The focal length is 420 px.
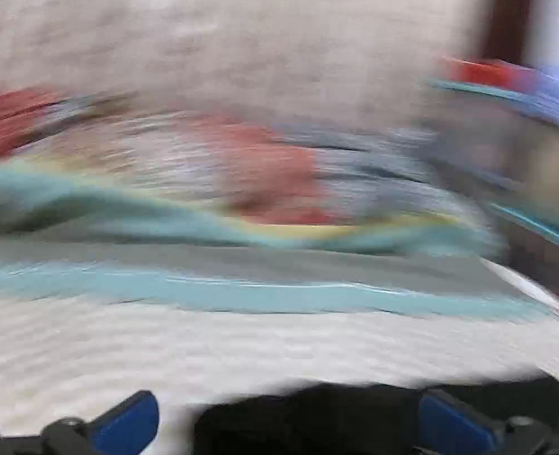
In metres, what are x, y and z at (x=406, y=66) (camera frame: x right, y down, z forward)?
(0.494, -0.662, 1.547)

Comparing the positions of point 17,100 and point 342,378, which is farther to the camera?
point 17,100

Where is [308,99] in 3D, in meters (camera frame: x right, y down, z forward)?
(0.103, -0.472, 1.491)

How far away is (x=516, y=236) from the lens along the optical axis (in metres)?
1.050

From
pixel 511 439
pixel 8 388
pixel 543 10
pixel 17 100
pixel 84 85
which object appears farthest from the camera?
pixel 543 10

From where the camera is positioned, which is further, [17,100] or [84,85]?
[84,85]

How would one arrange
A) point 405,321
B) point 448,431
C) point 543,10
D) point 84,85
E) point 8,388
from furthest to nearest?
point 543,10
point 84,85
point 405,321
point 8,388
point 448,431

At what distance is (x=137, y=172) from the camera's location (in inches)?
28.98

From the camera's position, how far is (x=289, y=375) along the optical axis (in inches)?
16.86

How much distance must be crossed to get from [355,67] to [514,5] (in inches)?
39.85

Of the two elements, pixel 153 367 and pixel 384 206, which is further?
pixel 384 206

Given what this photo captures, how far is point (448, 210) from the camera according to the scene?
3.306 ft

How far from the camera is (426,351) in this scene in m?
0.518

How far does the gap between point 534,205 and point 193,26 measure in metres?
1.178

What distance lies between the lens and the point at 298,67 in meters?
1.439

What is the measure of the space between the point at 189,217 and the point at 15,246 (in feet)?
1.011

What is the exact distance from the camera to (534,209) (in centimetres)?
102.0

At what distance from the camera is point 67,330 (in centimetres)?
41.2

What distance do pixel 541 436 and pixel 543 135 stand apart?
1197mm

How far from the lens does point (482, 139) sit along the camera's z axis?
4.247 ft

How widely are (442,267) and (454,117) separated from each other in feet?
2.716

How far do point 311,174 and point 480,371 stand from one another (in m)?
0.554

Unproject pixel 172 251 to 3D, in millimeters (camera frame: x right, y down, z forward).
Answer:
(-175, 37, 673)
